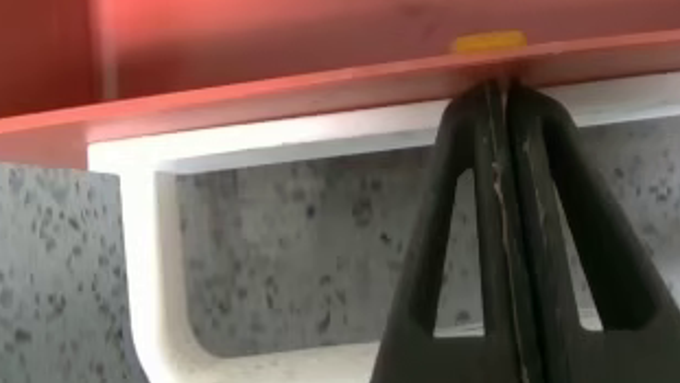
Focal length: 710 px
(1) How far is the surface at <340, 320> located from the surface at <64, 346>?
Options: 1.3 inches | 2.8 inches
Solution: 2.8 inches
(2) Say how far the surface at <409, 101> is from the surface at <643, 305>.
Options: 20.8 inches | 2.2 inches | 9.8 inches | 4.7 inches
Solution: 2.2 inches
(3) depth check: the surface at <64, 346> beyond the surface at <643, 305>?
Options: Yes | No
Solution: Yes
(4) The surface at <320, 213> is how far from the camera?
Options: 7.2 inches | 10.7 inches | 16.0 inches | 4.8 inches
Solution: 7.2 inches
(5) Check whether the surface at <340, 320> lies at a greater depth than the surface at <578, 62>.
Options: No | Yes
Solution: Yes
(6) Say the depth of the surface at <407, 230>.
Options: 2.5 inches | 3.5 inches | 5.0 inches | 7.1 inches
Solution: 7.1 inches
